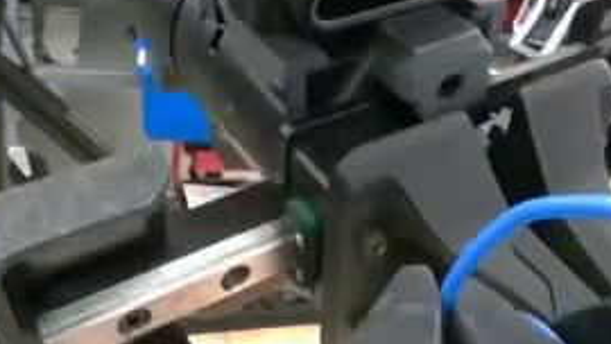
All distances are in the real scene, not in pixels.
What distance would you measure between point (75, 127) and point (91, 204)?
0.428m

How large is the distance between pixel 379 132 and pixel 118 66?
2.545 metres

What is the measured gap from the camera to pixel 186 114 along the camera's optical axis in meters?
1.961

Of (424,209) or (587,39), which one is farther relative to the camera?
(587,39)

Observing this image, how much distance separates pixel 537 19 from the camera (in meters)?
3.539

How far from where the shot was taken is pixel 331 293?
0.139 metres

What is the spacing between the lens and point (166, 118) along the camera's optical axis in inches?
77.66

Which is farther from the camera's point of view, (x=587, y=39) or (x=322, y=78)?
(x=587, y=39)

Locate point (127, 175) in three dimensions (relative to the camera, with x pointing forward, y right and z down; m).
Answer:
(0.121, -0.028, 0.001)

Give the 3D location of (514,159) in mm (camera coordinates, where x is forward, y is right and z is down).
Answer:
(142, 42, -2)

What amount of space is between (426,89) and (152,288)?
0.203ft

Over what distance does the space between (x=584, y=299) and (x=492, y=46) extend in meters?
0.064

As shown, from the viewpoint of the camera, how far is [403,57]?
13.8 centimetres

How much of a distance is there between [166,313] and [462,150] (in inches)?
2.33

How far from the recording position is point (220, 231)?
0.138m

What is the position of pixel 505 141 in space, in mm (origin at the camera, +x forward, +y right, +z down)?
(143, 40, -6)

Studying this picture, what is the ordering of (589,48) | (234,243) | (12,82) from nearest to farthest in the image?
(234,243) < (589,48) < (12,82)

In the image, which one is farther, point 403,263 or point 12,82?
point 12,82

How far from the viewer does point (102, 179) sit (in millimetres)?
119

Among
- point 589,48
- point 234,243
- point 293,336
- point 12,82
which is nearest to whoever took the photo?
point 234,243

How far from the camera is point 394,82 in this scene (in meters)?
0.141

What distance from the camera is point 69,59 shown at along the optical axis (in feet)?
8.712
